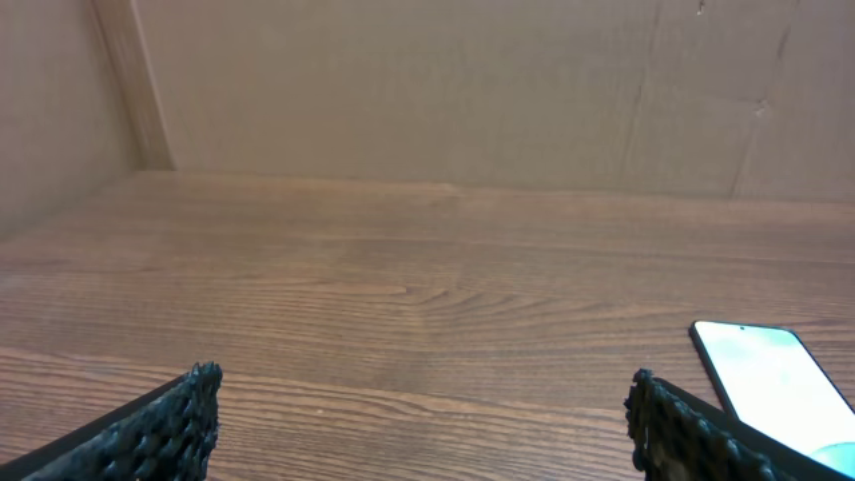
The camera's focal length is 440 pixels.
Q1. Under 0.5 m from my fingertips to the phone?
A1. yes

